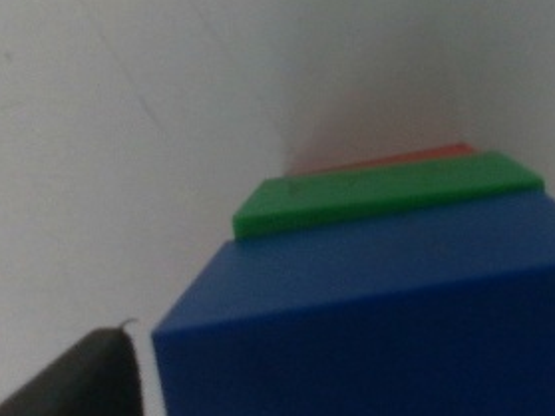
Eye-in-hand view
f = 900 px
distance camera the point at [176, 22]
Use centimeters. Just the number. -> 23.5
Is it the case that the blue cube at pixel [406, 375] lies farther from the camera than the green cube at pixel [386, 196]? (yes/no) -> no
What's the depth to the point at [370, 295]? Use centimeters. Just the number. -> 11.9
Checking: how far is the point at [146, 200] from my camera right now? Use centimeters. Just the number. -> 24.3
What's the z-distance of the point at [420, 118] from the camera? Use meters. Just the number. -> 0.230
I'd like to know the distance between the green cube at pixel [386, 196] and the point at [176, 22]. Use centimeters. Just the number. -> 8.3
